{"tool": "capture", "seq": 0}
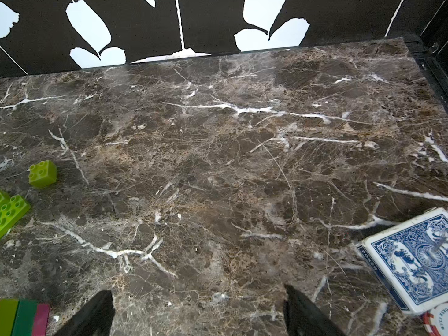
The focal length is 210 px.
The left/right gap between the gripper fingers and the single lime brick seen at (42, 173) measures 0.245 meters to the left.
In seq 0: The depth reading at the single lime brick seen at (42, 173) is 0.323 meters.
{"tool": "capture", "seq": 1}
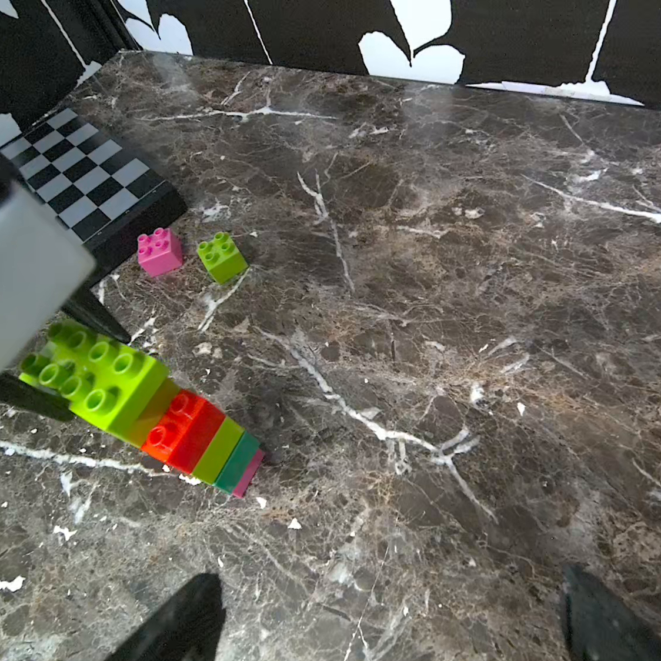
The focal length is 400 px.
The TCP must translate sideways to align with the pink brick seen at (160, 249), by 0.214 meters to the left.
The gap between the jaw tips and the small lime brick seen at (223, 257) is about 0.325 meters.
